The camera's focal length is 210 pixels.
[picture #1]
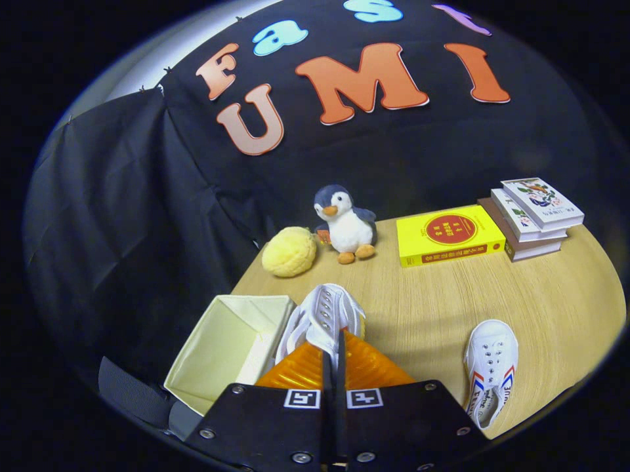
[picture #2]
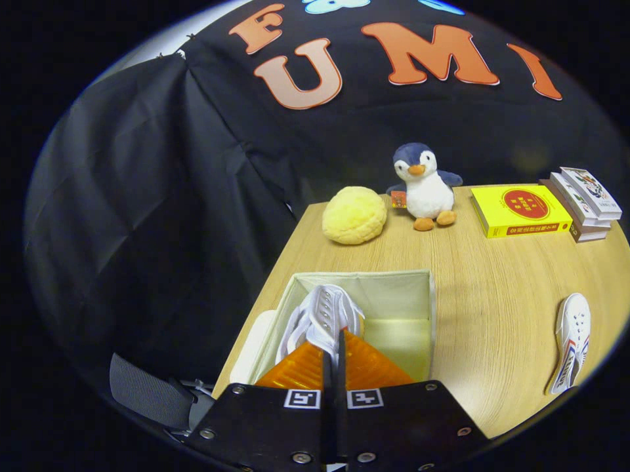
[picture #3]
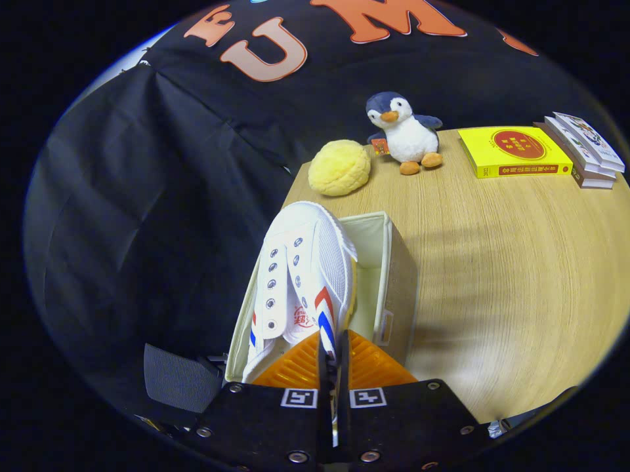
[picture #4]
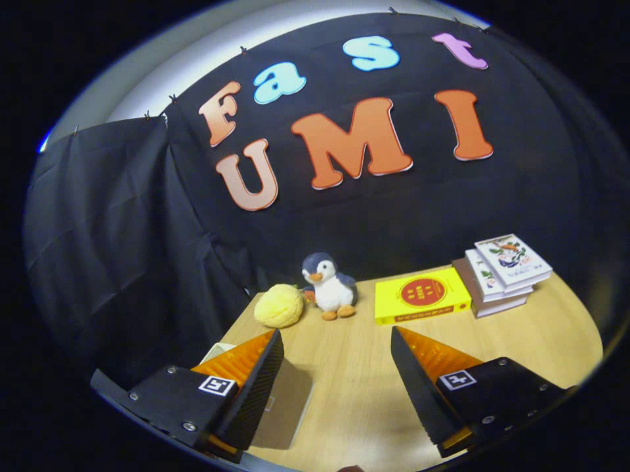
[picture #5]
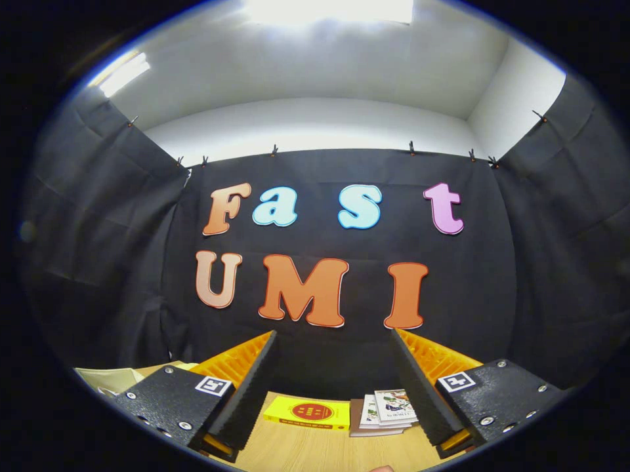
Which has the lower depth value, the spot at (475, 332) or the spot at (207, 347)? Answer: spot at (475, 332)
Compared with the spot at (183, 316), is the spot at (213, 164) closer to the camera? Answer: no
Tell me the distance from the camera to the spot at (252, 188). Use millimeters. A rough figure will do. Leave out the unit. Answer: 1119
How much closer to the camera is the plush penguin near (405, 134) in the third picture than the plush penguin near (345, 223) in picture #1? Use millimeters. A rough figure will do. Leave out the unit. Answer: 158
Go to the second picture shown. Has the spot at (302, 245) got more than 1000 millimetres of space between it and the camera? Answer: no
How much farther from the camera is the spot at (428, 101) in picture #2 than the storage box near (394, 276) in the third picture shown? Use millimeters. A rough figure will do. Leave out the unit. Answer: 248
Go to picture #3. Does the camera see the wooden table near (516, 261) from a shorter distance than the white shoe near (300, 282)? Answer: no
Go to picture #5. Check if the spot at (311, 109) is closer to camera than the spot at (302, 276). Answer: no
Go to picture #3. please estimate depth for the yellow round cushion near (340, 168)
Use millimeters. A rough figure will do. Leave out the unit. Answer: 453
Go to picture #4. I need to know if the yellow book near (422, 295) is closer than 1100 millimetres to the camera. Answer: yes
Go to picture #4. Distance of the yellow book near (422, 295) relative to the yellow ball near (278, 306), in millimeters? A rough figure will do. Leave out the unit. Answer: 414
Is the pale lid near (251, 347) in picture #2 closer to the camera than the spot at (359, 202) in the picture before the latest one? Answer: yes
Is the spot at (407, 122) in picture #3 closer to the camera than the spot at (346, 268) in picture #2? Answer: yes
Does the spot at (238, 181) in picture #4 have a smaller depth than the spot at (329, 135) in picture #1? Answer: no
